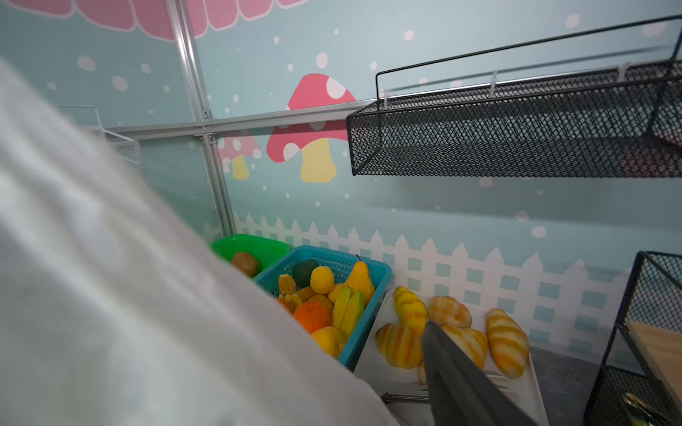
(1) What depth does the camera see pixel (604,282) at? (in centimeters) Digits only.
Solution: 40.1
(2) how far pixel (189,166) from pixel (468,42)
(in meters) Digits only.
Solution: 0.718
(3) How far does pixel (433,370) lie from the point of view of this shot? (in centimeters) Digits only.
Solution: 8.1
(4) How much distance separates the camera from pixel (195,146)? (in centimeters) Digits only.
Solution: 69.4
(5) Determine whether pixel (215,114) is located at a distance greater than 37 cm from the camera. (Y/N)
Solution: Y
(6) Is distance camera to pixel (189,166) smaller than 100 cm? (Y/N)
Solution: Y
